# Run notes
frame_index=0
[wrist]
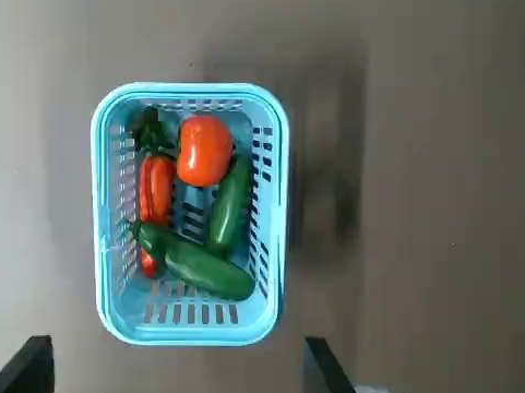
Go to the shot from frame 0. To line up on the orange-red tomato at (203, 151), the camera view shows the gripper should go up.
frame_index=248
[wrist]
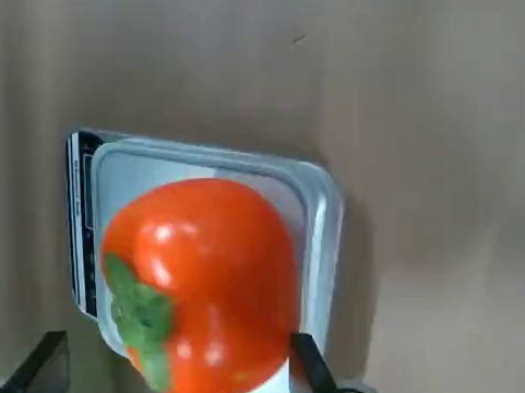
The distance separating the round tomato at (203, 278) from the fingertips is 2.5 cm.
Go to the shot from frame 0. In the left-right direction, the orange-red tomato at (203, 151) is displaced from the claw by 0.6 cm right.
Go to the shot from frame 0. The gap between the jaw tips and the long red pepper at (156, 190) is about 39.4 cm.
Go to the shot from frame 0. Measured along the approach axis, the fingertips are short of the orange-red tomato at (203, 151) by 35.4 cm.
